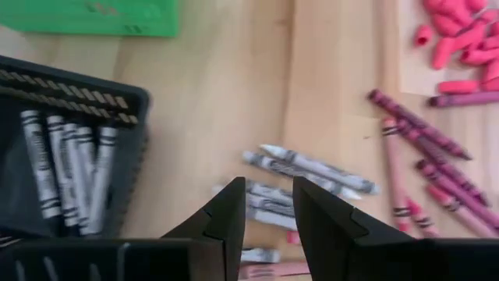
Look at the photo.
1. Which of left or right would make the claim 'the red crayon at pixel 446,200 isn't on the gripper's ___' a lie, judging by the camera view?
Right
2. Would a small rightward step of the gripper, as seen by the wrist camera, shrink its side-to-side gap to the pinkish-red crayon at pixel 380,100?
Yes
